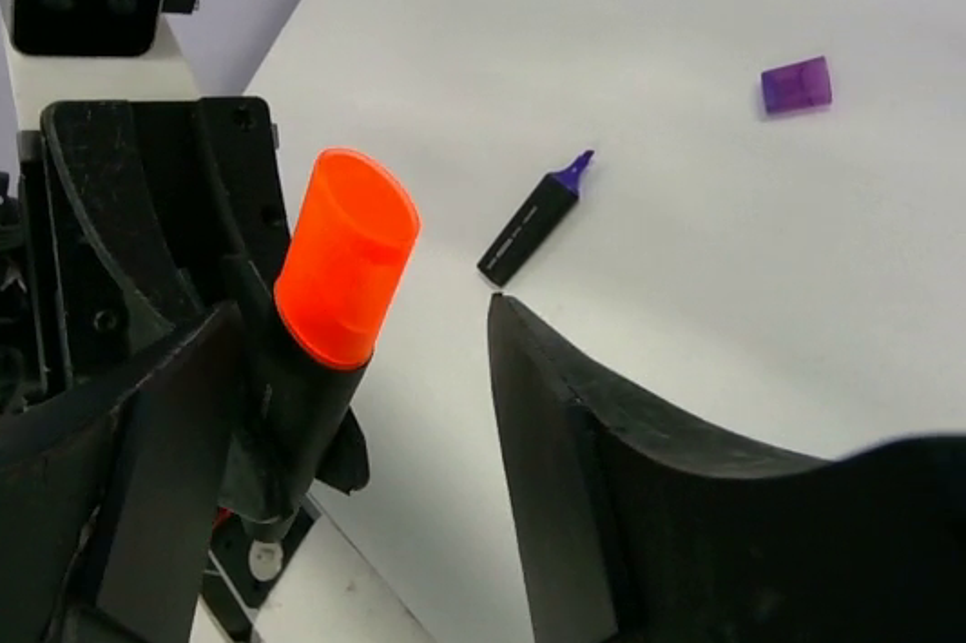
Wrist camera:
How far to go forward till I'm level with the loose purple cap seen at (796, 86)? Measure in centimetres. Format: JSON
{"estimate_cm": 20.8}
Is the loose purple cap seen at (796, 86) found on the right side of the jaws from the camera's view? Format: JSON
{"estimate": true}
